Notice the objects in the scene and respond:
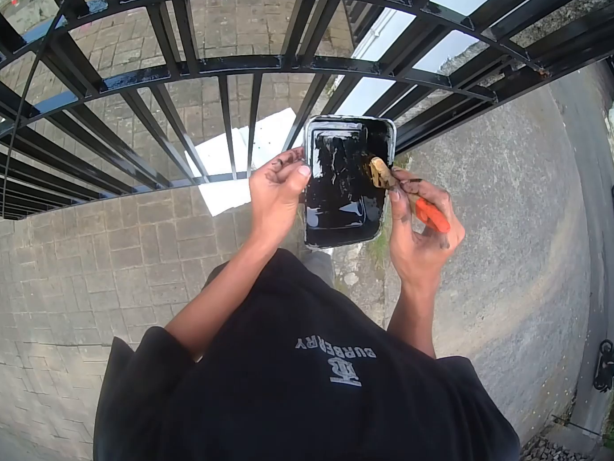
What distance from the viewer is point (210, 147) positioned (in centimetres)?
136.1

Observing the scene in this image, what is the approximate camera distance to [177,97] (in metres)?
1.337

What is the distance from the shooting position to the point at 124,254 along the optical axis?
4.209ft

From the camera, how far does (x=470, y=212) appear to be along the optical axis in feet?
6.274

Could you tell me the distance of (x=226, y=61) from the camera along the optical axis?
0.407 metres

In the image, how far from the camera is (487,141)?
2029mm

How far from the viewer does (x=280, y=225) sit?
0.326 m

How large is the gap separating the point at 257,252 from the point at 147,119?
45.7 cm

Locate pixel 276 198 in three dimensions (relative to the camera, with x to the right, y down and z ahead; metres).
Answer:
(-0.036, -0.038, 0.320)

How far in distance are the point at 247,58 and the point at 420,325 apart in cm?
51.6

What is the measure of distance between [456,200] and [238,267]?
6.546ft

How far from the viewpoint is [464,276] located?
1.868 meters

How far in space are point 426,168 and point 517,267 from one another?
154.1 centimetres

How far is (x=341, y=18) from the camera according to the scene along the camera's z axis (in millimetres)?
1584

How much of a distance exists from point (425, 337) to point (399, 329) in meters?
0.041

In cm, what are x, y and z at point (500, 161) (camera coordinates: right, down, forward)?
(186.3, -65.8, 208.4)

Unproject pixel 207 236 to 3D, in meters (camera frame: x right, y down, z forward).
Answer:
(-0.532, 0.033, 1.403)
